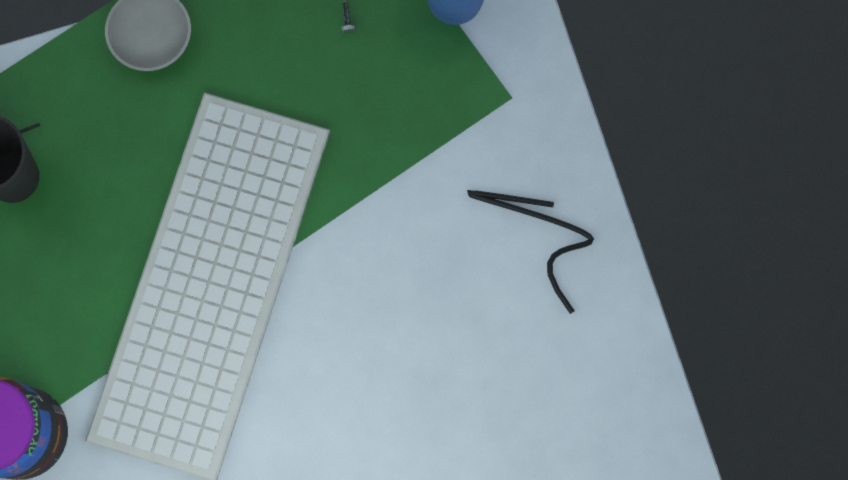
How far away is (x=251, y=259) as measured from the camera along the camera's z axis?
1.47 m

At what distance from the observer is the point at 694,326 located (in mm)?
2336

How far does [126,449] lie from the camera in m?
1.44

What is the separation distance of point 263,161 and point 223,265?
0.11 m

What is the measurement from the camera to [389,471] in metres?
1.45

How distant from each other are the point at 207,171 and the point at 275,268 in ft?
0.38

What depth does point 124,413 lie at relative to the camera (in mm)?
1442

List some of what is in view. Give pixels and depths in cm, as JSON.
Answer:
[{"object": "keyboard", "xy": [208, 288], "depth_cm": 146.1}, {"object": "bolt", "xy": [348, 25], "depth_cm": 151.3}]

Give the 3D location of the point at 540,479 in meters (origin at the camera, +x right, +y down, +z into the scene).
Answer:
(0.111, 0.228, 1.450)

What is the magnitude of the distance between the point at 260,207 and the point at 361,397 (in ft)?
0.68

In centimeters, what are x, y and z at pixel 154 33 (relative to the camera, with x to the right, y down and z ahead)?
(-26.9, -20.6, 152.0)

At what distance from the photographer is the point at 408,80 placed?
4.979ft

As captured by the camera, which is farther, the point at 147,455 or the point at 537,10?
the point at 537,10

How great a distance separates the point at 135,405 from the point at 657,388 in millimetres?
500

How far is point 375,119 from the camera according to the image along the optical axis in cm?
151.0

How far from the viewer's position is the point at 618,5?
2.43 m
